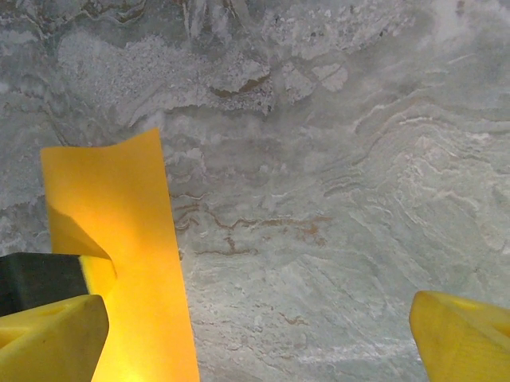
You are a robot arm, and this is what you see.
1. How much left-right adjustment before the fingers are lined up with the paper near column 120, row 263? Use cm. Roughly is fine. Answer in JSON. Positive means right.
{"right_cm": -11}
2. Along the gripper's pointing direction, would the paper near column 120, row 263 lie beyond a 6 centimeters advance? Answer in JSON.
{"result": true}
